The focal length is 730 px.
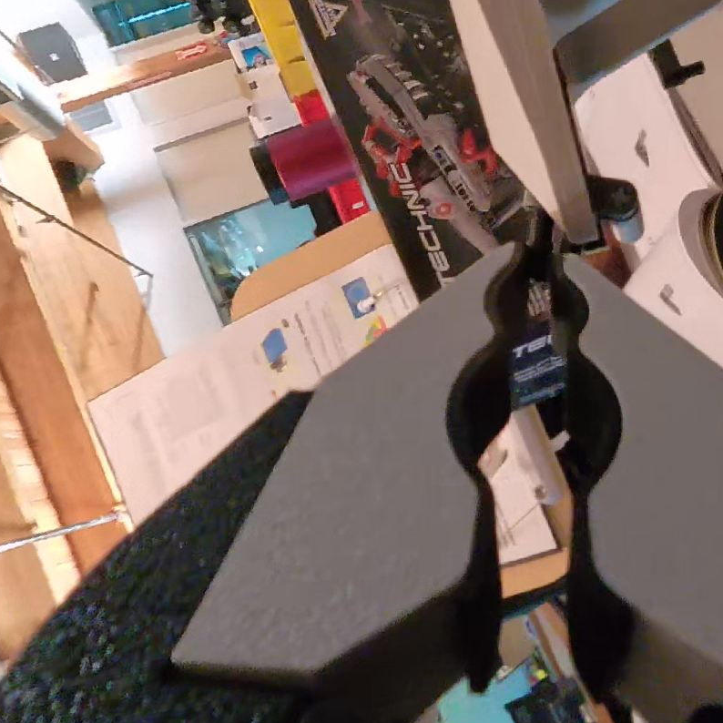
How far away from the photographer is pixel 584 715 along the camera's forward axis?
1818 millimetres

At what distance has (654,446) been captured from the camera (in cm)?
8.2

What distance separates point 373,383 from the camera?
0.10 metres

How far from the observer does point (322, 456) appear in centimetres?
9.1

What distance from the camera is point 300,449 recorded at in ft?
0.30

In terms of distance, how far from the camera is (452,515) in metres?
0.08

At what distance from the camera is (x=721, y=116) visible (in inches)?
11.17
